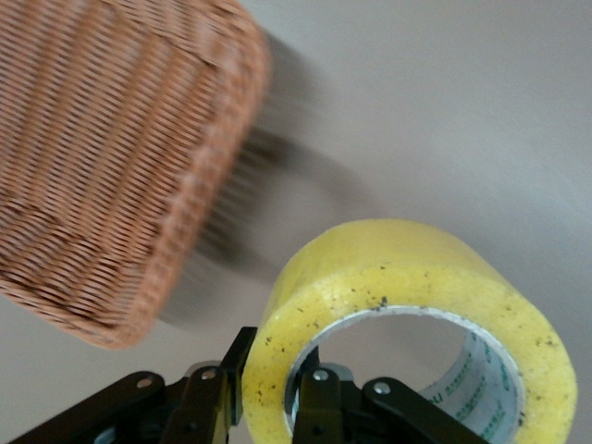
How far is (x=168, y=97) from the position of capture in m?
0.255

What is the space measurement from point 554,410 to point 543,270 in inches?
7.22

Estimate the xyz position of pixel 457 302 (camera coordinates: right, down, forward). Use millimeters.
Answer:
(48, 23, 108)

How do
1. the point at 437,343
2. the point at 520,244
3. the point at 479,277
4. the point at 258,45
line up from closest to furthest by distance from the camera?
the point at 479,277
the point at 258,45
the point at 520,244
the point at 437,343

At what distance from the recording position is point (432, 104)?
9.53 inches

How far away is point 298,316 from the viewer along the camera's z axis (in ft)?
0.374

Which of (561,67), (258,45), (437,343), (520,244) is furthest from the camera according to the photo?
(437,343)

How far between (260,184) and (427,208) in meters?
0.125

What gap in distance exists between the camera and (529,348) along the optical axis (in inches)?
4.31

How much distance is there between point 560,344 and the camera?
108 mm

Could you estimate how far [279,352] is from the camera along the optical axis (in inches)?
4.66

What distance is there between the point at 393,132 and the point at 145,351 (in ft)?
0.951

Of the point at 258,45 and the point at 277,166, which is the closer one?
the point at 258,45

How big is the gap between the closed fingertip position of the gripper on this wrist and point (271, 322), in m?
0.057

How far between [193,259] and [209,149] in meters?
0.121

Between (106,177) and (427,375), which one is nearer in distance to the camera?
(106,177)

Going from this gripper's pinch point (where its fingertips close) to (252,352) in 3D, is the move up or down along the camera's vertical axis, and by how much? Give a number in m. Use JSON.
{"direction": "up", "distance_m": 0.020}

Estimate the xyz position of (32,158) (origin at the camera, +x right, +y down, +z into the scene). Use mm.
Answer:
(-212, -54, 284)

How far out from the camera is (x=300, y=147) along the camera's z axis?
26.0 centimetres

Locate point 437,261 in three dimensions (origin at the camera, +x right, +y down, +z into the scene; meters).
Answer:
(0.042, 0.011, 0.109)

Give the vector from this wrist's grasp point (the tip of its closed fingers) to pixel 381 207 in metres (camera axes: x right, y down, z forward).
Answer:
(0.072, -0.076, 0.103)

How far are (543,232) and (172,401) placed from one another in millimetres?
267

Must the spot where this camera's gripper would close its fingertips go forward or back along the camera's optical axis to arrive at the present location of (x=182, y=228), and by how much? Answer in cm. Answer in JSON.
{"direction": "forward", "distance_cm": 5.5}

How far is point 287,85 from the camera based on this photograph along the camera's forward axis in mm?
249

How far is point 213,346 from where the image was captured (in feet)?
1.053

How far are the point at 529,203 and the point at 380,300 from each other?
20.4cm

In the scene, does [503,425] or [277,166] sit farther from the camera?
[277,166]
